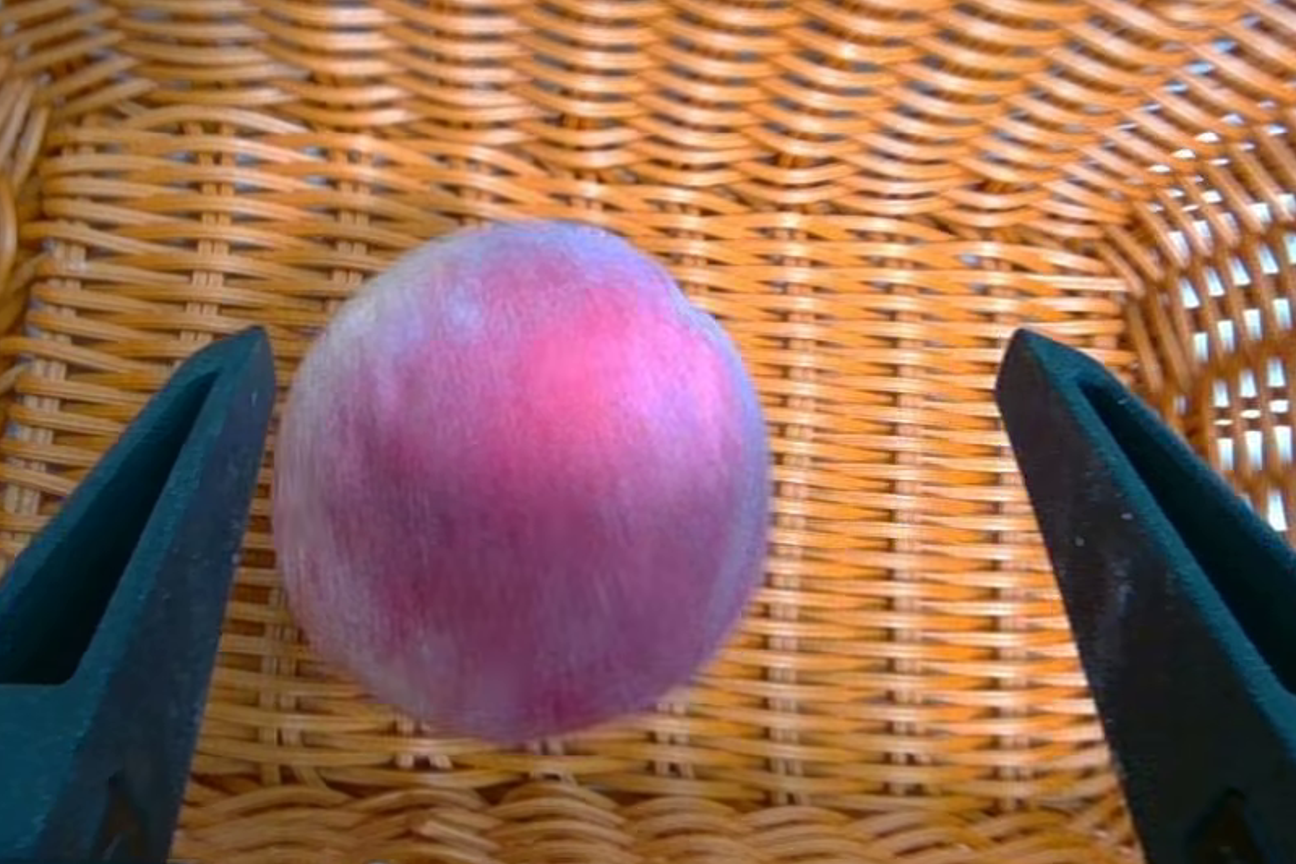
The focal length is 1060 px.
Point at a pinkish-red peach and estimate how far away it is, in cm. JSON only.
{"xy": [521, 479], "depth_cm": 12.4}
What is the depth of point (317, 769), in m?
0.19
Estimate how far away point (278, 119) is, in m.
0.20
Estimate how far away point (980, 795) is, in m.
0.20
